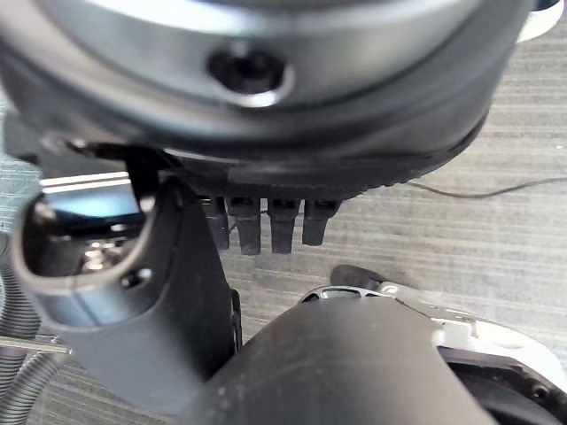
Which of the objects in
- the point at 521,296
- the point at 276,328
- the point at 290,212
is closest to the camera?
the point at 276,328

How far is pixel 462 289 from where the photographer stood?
0.557 m

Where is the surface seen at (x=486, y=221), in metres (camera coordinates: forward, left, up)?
(0.548, -0.415, 0.000)

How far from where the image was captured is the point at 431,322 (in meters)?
0.112

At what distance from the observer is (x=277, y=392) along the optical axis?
0.067 m

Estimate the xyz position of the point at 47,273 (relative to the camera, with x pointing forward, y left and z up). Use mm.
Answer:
(49, 44, -9)

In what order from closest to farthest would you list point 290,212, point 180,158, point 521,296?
point 180,158 < point 290,212 < point 521,296

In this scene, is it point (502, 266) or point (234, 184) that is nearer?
point (234, 184)

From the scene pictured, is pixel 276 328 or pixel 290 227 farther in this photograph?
pixel 290 227

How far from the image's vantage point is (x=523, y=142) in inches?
21.06

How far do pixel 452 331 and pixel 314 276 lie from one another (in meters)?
0.483

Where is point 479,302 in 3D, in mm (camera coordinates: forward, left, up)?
(548, -400, -164)

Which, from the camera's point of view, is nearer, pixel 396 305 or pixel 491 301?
pixel 396 305

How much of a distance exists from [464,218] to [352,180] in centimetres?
60.6

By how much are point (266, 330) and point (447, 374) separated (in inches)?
2.18

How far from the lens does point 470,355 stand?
0.424 feet

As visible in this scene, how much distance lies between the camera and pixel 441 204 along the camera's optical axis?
0.571 m

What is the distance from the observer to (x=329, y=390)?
0.215 feet

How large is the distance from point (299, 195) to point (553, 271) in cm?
68.0

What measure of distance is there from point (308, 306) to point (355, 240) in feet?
1.765

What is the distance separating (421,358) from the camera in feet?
0.254

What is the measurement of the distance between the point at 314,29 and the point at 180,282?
5.8cm

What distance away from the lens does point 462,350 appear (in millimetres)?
138
